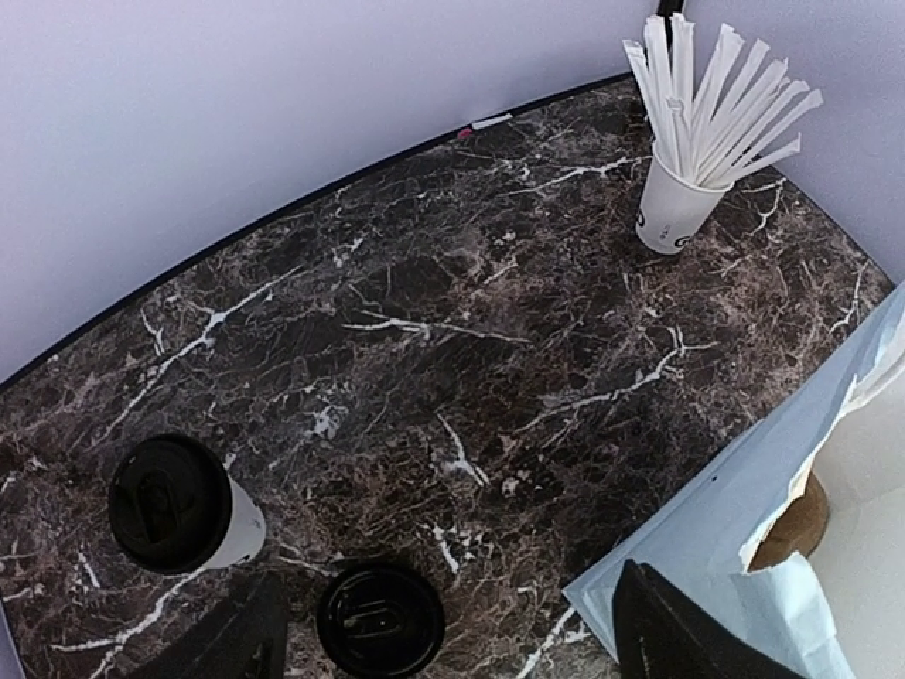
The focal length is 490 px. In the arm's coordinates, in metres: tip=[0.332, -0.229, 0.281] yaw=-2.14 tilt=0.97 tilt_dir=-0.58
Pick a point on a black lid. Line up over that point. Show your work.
Black lid: pixel (171, 495)
Spot straight below the gripper: (444, 605)
Error right in the image ≈ -0.158 m
Error up in the image ≈ 0.051 m
Image right, in the arm's axes = (cos(yaw), sin(yaw)) = (cos(-2.14), sin(-2.14)) = (-0.539, -0.842)
Image up, in the arm's axes = (-sin(yaw), cos(yaw)) = (0.842, -0.539)
Move = error right * image right + error up * image up = -0.158 * (-0.539, -0.842) + 0.051 * (0.842, -0.539) = (0.128, 0.106) m
Target = tip + move = (0.332, -0.229) + (0.128, 0.106) = (0.460, -0.123) m
Length of the move = sqrt(0.128^2 + 0.106^2) = 0.166 m
Lined up before moving (within 0.02 m)? 0.166 >= 0.02, so no
